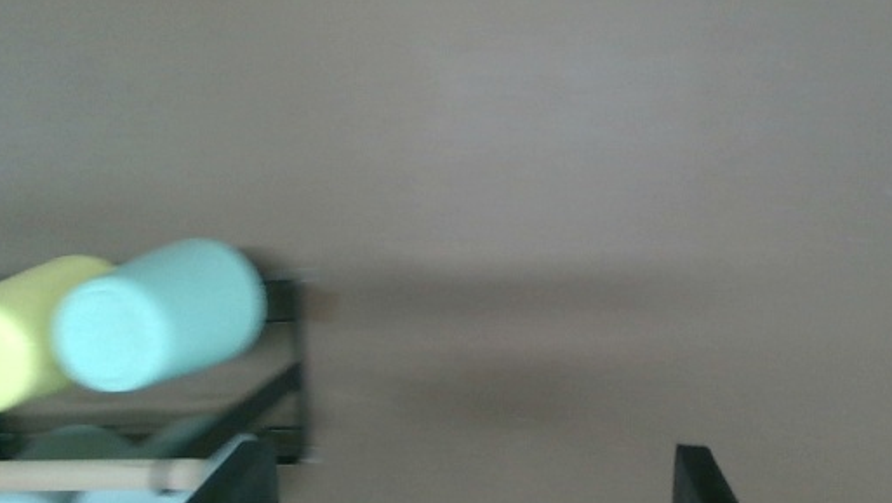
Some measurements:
- Looking at a see-through print of this image from behind, is the yellow cup at [11, 361] to the left or right of the light blue cup at [173, 312]?
- Right.
- If the light blue cup at [173, 312] were shoved straight toward the yellow cup at [11, 361], which way would it slide in the camera's view, right or left?
- Left.
